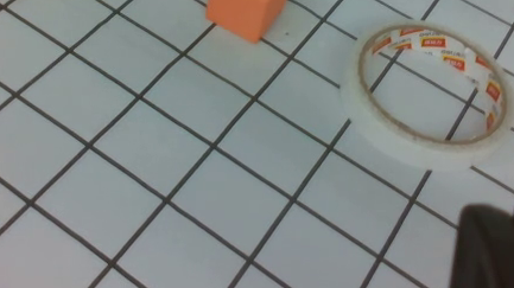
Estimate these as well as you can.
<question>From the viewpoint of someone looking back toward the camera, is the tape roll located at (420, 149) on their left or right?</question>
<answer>left</answer>
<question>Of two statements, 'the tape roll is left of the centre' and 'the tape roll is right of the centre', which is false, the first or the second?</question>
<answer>the first</answer>
